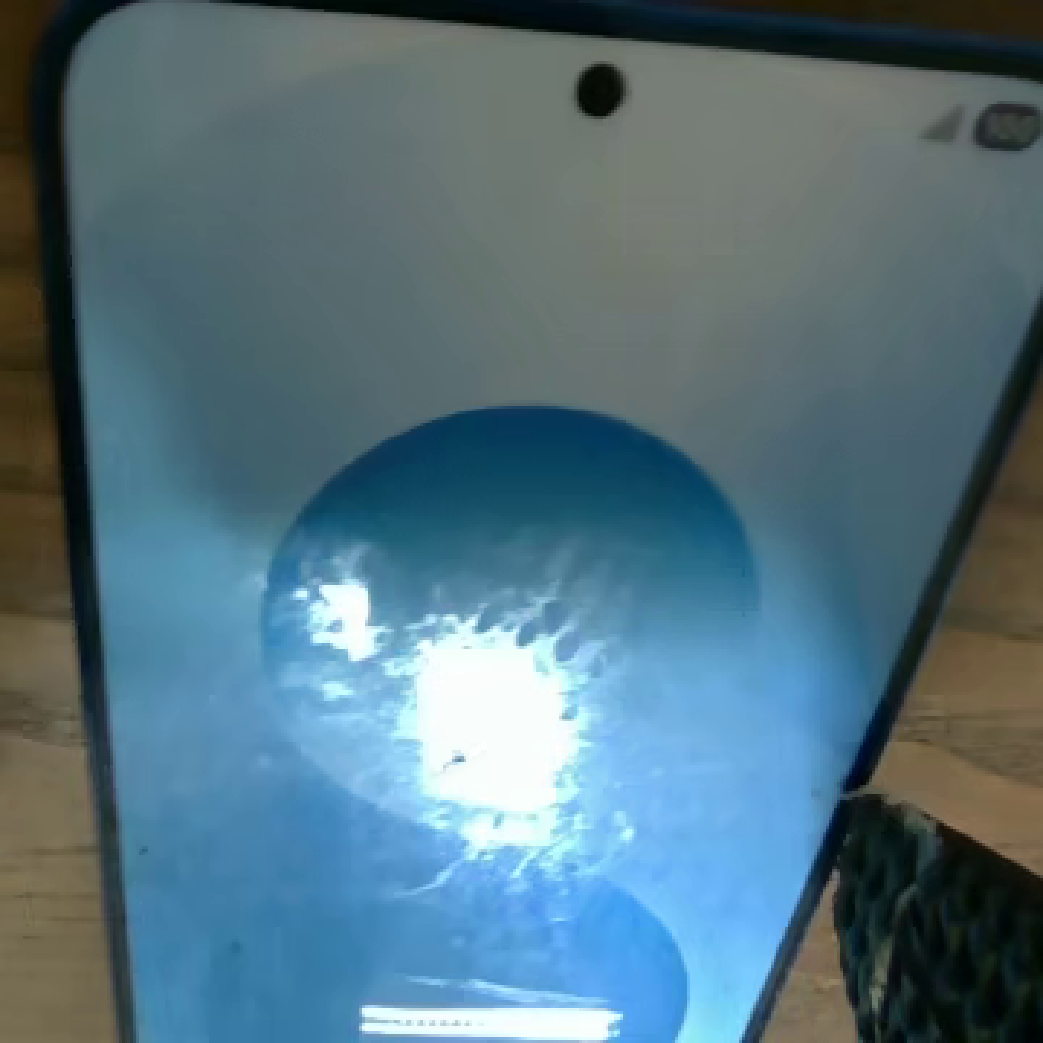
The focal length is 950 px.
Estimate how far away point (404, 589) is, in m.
0.084
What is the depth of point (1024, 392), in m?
0.081
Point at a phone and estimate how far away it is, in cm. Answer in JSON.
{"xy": [557, 291], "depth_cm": 7.2}
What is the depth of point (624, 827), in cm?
9.8
